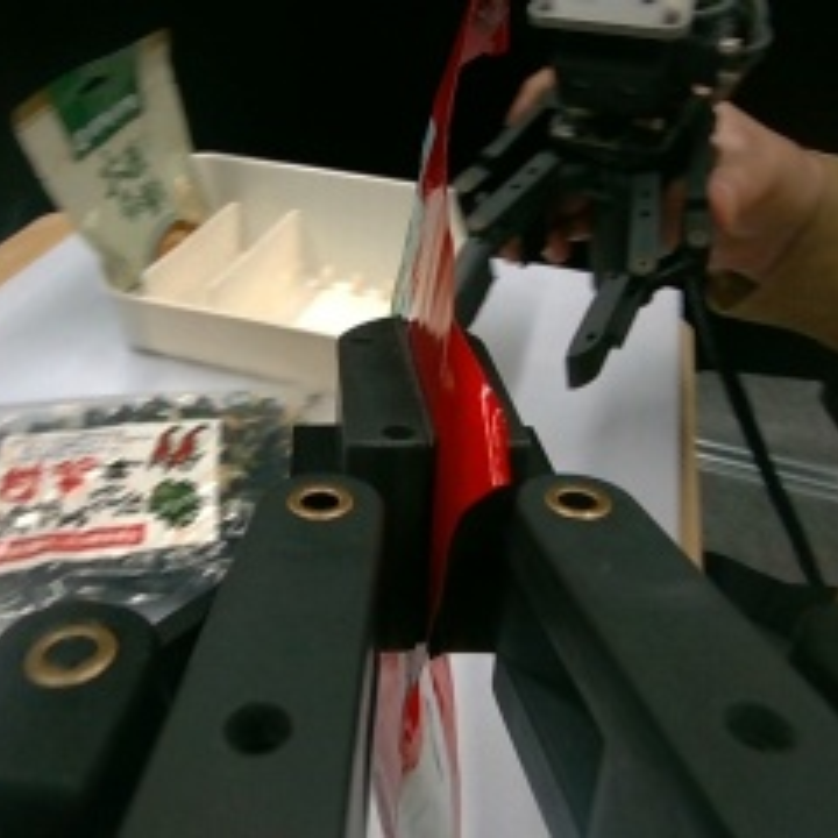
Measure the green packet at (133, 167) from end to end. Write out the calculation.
Real size ≈ 12.2 cm
Endpoints: (84, 69), (173, 247)
Apparent size = √((173 − 84)² + (247 − 69)²) = 199 px
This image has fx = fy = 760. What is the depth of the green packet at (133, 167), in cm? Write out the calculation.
Distance from the camera = focal length × real size / apparent size = 760 × 12.2 / 199 = 46.6 cm
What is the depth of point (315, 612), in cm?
6.3
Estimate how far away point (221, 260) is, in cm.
55.7
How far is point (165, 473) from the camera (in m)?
0.393
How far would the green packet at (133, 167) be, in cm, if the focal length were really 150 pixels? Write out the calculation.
Distance from the camera = focal length × real size / apparent size = 150 × 12.2 / 199 = 9.2 cm
